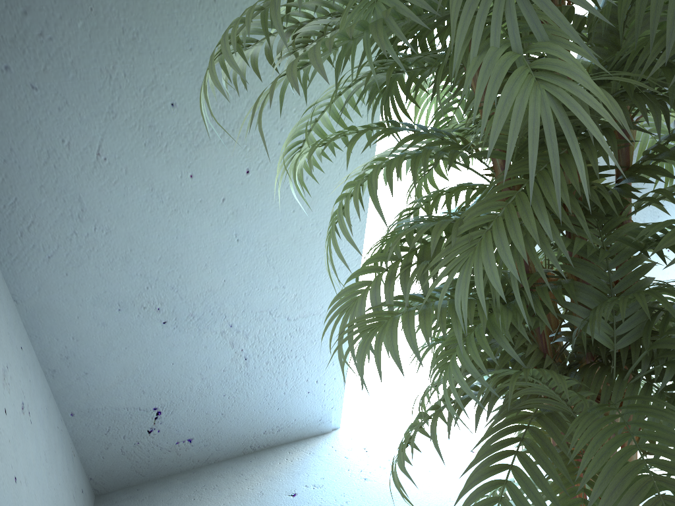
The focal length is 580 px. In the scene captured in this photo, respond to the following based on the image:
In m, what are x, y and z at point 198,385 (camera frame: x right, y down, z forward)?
(-0.54, 0.51, 2.26)

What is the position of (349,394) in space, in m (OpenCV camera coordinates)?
(0.07, 0.76, 3.14)

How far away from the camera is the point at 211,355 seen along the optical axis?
2177mm

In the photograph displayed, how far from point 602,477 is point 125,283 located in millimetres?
1528

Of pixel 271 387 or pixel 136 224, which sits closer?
pixel 136 224

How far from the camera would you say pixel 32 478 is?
1.58 meters

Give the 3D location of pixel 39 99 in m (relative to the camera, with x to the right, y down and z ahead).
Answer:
(-0.71, -0.36, 1.39)

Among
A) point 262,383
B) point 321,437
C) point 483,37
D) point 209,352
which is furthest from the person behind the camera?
point 321,437

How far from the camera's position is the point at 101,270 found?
69.3 inches

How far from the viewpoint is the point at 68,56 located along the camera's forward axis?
1.35 m

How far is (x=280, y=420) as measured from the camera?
262cm

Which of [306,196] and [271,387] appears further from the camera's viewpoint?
[271,387]

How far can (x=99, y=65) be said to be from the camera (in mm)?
1382

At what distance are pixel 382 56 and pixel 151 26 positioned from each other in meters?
0.66

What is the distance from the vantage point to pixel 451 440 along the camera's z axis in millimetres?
2534

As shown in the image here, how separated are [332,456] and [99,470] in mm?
964

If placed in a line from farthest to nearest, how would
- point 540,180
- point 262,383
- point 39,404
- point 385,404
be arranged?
point 385,404 → point 262,383 → point 39,404 → point 540,180

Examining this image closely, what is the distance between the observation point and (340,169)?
1.82 metres

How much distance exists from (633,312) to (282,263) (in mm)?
1320

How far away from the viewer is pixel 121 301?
1865mm

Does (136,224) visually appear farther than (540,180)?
Yes

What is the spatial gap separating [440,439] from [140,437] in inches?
49.7

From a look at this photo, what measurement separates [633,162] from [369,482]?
1.61 meters
